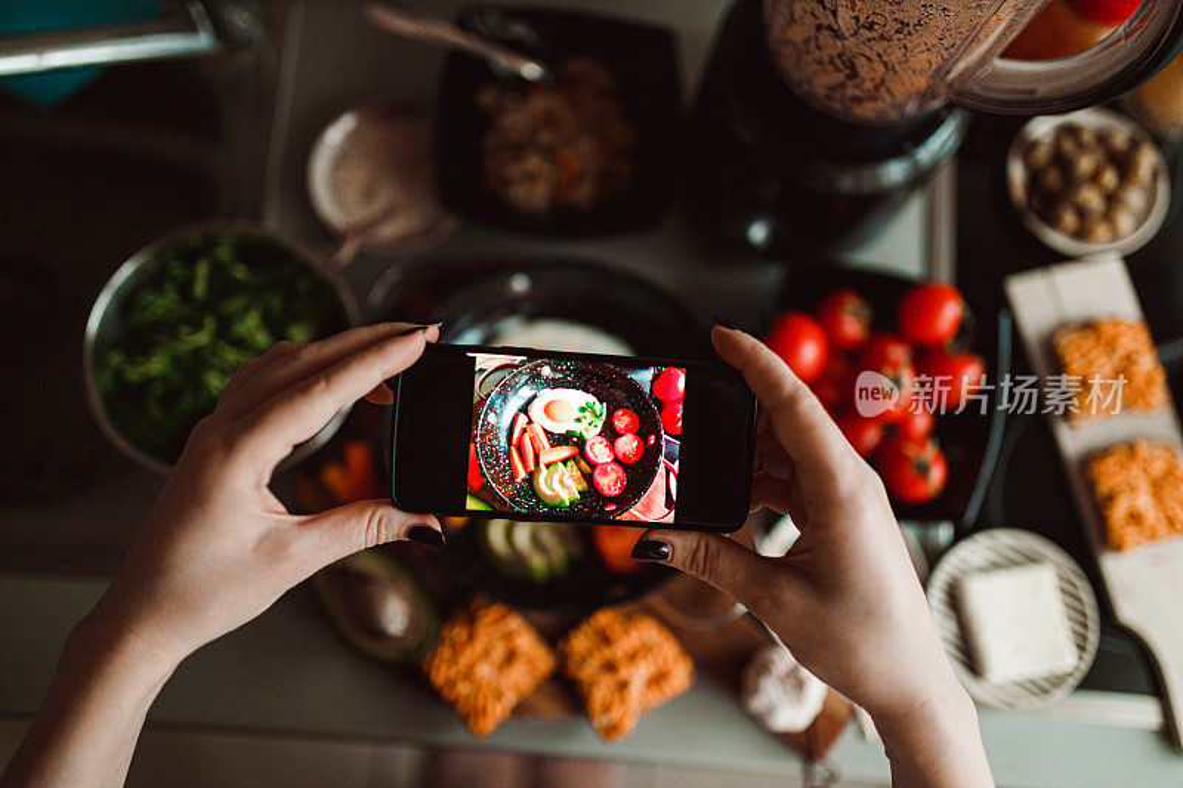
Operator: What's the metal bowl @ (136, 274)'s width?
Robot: 16.3 cm.
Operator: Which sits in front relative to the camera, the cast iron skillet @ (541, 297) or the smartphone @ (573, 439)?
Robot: The smartphone.
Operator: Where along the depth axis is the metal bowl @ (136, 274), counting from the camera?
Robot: 52.3 cm.
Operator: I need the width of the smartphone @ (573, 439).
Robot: 7.6 cm.
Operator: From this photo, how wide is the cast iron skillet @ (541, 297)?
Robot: 23.3 cm.
